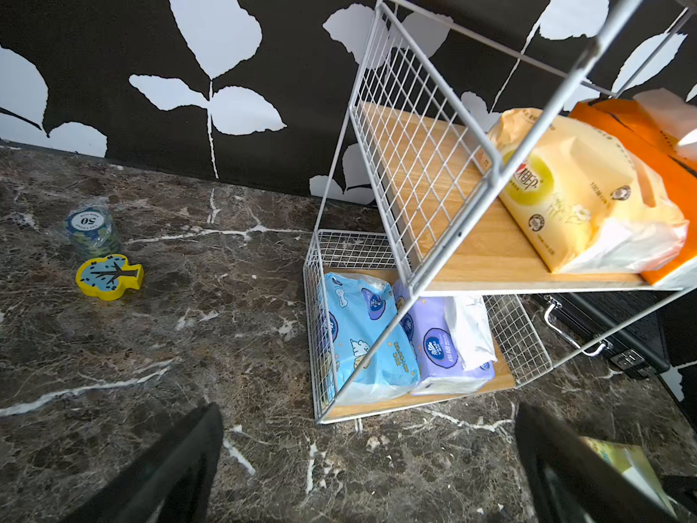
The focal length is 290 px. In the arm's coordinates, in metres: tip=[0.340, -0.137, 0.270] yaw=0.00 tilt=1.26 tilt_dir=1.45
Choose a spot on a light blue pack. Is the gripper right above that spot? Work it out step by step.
Light blue pack: pixel (360, 295)
Where the gripper would land: (276, 509)
Gap right in the picture ≈ 0.052 m
Gap up in the picture ≈ 0.193 m
Picture right, in the arm's axes = (cos(yaw), sin(yaw)) = (cos(0.00), sin(0.00)) = (1.000, 0.000)
Picture up, in the arm's axes = (-sin(yaw), cos(yaw)) = (0.000, 1.000)
Move = gap right × picture right + gap up × picture up = 0.052 × (1.000, 0.000) + 0.193 × (0.000, 1.000) = (0.052, 0.193) m
Goal = tip + move = (0.340, -0.137) + (0.052, 0.193) = (0.392, 0.056) m
Length of the move = √(0.052² + 0.193²) = 0.200 m
Lined up (within 0.02 m)? 0.200 ≥ 0.02, so no
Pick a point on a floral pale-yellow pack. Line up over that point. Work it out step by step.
Floral pale-yellow pack: pixel (586, 200)
Where the gripper would land: (276, 509)
Gap right in the picture ≈ 0.129 m
Gap up in the picture ≈ 0.121 m
Picture right, in the arm's axes = (cos(yaw), sin(yaw)) = (cos(0.00), sin(0.00)) = (1.000, 0.000)
Picture up, in the arm's axes = (-sin(yaw), cos(yaw)) = (0.000, 1.000)
Move = gap right × picture right + gap up × picture up = 0.129 × (1.000, 0.000) + 0.121 × (0.000, 1.000) = (0.129, 0.121) m
Goal = tip + move = (0.340, -0.137) + (0.129, 0.121) = (0.469, -0.016) m
Length of the move = √(0.129² + 0.121²) = 0.177 m
Lined up to begin with (within 0.02 m)? 0.177 ≥ 0.02, so no
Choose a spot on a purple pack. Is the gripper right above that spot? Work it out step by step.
Purple pack: pixel (423, 324)
Where the gripper would land: (276, 509)
Gap right in the picture ≈ 0.128 m
Gap up in the picture ≈ 0.160 m
Picture right, in the arm's axes = (cos(yaw), sin(yaw)) = (cos(0.00), sin(0.00)) = (1.000, 0.000)
Picture up, in the arm's axes = (-sin(yaw), cos(yaw)) = (0.000, 1.000)
Move = gap right × picture right + gap up × picture up = 0.128 × (1.000, 0.000) + 0.160 × (0.000, 1.000) = (0.128, 0.160) m
Goal = tip + move = (0.340, -0.137) + (0.128, 0.160) = (0.468, 0.023) m
Length of the move = √(0.128² + 0.160²) = 0.205 m
Lined up (within 0.02 m)? 0.205 ≥ 0.02, so no
